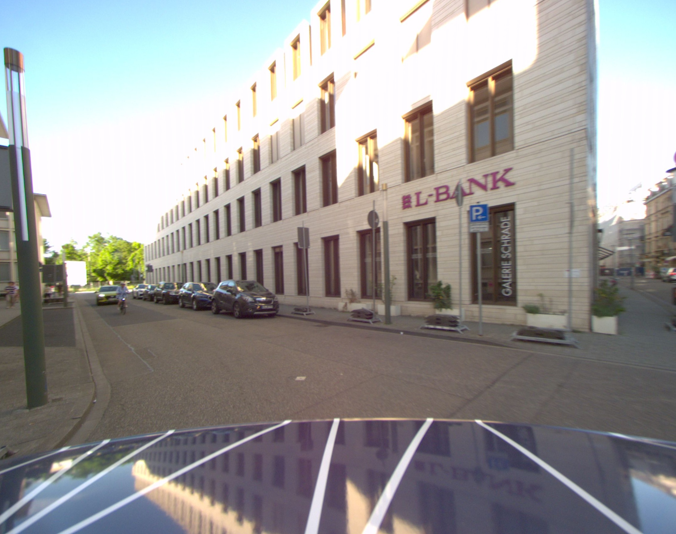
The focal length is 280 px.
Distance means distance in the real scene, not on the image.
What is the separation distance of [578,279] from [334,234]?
358 inches

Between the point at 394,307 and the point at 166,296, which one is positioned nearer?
the point at 394,307

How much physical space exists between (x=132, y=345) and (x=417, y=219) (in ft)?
32.1

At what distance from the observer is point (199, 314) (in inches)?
561

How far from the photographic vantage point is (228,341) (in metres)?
7.52

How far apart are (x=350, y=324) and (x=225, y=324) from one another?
488 cm

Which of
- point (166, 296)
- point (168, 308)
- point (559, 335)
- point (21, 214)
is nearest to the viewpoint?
point (21, 214)

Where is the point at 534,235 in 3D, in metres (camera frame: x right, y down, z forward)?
(5.31, -0.84, 7.53)

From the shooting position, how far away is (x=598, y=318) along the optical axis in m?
6.61

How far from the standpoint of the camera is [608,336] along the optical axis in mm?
6434

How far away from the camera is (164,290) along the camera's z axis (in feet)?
65.0

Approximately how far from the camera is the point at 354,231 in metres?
12.3

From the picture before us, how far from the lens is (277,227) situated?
17.0 meters

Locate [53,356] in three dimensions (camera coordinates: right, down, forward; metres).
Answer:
(-6.81, 2.13, 6.45)

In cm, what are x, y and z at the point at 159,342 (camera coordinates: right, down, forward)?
(-524, 222, 794)

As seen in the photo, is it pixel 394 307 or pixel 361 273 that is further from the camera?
pixel 361 273

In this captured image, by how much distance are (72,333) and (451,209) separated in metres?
14.0

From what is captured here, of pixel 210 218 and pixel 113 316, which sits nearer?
pixel 113 316

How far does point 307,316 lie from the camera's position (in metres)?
11.7

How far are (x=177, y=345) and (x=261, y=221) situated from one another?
1280cm

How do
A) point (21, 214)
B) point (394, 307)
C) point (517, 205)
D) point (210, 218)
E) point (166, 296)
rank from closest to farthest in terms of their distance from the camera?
point (21, 214) < point (517, 205) < point (394, 307) < point (166, 296) < point (210, 218)

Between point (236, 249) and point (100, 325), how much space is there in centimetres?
1055

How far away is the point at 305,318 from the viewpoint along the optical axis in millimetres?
11438
